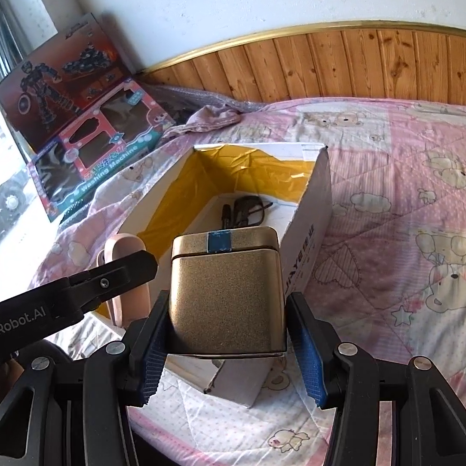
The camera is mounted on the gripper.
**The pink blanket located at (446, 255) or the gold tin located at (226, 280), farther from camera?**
pink blanket

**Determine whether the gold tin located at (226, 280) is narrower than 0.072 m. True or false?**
true

